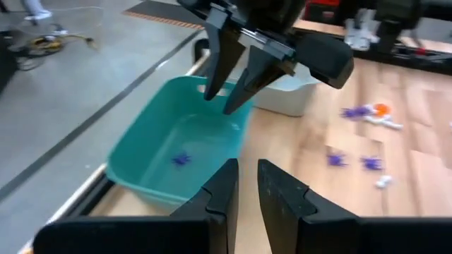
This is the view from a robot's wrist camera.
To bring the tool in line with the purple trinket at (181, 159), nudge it left.
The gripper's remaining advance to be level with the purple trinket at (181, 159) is 21.7 centimetres.
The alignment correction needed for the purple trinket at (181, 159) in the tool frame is 8.2 centimetres to the left and 10.8 centimetres down.
